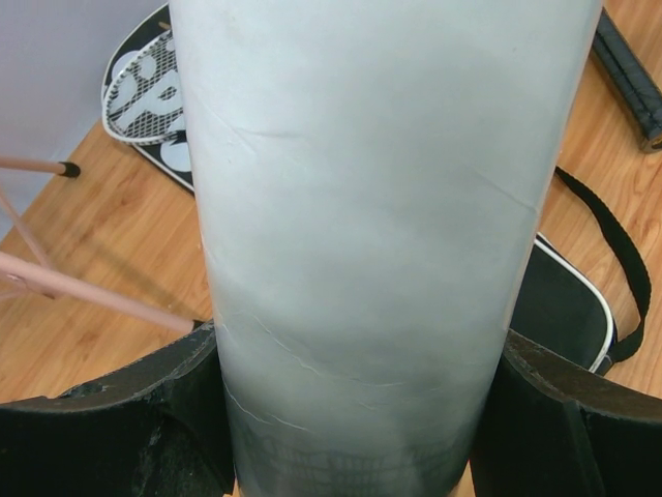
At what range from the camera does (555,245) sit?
31.9 cm

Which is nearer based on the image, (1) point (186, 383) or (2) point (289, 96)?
(2) point (289, 96)

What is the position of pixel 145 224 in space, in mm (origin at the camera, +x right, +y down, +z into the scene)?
(-202, -27, 502)

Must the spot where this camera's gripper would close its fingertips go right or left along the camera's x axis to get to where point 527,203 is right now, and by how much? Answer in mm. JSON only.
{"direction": "right", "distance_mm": 22}

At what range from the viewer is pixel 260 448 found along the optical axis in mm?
96

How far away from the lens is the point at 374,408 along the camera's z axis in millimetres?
81

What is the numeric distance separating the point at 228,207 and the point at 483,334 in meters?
0.05

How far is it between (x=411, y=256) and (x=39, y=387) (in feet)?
1.70

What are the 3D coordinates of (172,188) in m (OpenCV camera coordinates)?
(-0.175, -0.066, 0.509)

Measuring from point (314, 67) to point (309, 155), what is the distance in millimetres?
11

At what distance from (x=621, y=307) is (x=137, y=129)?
1.731ft

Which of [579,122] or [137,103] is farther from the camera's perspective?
[137,103]

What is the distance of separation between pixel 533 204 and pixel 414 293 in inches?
0.95

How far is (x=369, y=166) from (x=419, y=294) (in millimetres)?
22

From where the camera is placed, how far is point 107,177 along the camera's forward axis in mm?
565

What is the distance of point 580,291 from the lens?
28.0 cm

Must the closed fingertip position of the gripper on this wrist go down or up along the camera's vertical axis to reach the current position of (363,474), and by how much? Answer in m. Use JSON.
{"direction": "down", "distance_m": 0.027}

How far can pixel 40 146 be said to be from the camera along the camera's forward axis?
612 millimetres

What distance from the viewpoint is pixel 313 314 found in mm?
73

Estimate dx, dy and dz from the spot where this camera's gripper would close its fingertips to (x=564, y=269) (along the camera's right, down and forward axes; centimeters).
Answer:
(14.8, -0.5, 14.0)

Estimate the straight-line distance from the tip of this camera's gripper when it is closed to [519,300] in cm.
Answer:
19.2

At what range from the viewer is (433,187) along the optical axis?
6.2 centimetres

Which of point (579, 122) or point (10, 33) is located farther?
point (10, 33)

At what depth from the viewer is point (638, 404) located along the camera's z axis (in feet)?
0.21

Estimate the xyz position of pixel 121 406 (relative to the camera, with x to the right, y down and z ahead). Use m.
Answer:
(-0.029, 0.022, 0.064)

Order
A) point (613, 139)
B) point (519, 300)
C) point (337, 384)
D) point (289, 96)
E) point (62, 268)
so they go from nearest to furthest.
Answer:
point (289, 96) < point (337, 384) < point (519, 300) < point (613, 139) < point (62, 268)

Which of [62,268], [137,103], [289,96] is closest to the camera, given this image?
[289,96]
